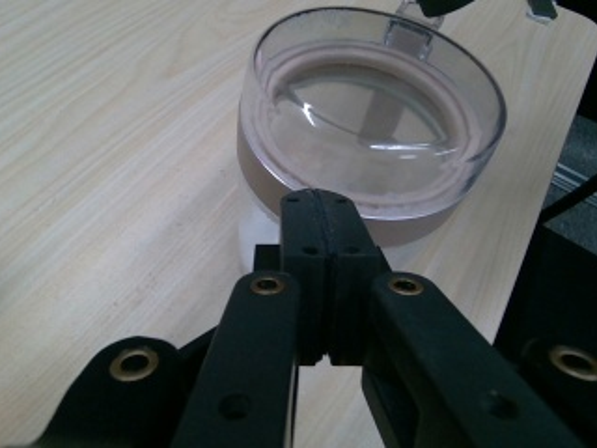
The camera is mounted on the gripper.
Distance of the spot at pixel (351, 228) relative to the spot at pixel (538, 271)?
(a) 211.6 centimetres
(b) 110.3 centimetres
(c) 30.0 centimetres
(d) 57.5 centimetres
c

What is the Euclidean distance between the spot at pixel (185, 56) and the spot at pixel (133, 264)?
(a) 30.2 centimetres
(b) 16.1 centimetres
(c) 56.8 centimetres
b

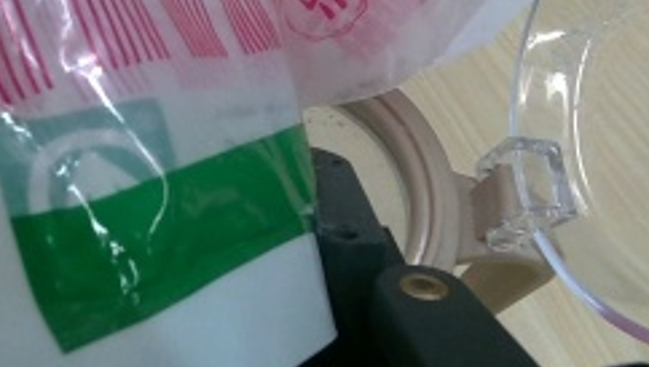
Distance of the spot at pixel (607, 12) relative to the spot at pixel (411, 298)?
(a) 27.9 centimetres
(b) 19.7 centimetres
a

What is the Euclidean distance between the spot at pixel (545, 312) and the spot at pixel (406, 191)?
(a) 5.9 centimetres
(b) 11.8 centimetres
b

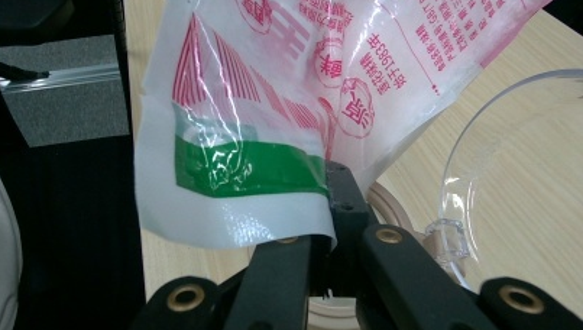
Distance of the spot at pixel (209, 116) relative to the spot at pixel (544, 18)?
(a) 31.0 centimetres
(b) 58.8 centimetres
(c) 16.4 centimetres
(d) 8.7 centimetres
b

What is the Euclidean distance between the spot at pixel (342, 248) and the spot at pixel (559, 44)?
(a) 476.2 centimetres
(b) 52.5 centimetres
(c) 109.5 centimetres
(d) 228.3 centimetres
b

